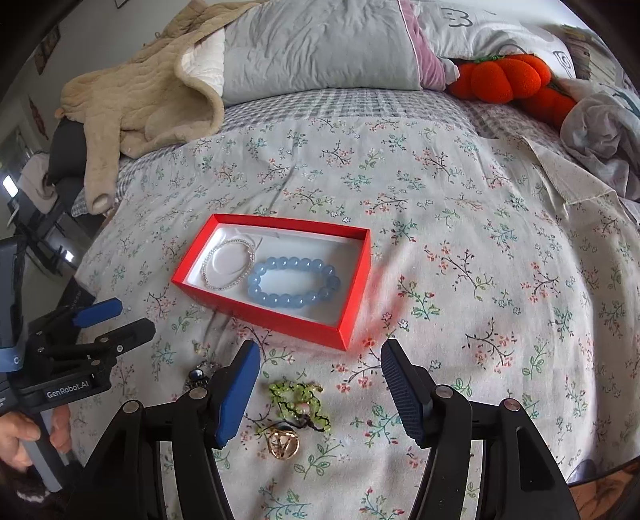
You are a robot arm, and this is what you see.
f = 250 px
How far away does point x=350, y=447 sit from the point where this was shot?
Approx. 16.3 cm.
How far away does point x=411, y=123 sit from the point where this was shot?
Approx. 34.4 cm.
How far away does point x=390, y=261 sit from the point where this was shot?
Approx. 24.3 cm.
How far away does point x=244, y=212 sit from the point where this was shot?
Approx. 31.9 cm.
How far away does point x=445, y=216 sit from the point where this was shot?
Approx. 25.6 cm.
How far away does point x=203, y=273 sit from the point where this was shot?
Approx. 23.7 cm.
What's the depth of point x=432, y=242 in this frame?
Approx. 24.6 cm.
